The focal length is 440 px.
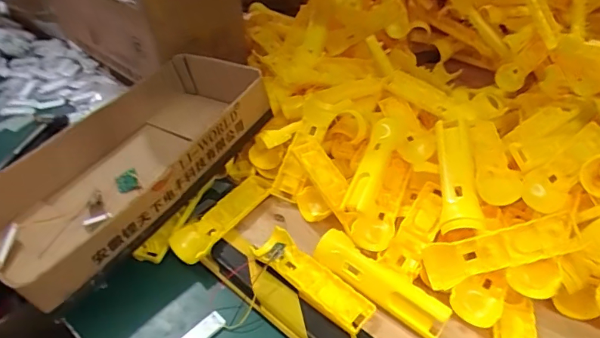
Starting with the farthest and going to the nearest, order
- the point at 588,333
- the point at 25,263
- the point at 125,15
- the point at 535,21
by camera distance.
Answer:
the point at 535,21, the point at 125,15, the point at 25,263, the point at 588,333

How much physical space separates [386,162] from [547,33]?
1.699 ft

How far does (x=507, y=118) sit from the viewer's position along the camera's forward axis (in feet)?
2.425

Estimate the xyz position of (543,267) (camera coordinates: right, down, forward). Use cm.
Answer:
(26.1, 10.5, 46.7)

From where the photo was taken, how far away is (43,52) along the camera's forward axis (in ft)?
3.197

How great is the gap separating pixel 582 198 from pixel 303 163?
1.188ft

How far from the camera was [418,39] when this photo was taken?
952 millimetres

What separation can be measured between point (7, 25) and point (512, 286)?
110.3cm

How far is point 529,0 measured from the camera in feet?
2.866

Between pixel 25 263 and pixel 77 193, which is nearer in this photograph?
pixel 25 263

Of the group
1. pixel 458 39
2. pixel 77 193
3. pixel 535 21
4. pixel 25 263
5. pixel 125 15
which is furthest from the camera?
pixel 458 39

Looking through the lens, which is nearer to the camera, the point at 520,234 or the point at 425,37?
the point at 520,234

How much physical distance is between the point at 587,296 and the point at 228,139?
0.478 meters

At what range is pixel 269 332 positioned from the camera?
0.486 meters

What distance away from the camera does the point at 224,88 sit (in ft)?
2.358

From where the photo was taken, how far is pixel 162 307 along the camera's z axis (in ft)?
1.694

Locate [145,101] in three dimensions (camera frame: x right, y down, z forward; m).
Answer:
(-0.256, -0.111, 0.721)

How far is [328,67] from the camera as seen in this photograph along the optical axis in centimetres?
77.9

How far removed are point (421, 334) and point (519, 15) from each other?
73.2 centimetres

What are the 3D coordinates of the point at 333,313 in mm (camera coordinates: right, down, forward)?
(37, 161, 485)

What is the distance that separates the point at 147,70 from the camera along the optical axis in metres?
0.801

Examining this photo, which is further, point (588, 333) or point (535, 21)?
point (535, 21)

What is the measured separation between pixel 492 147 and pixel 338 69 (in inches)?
12.31
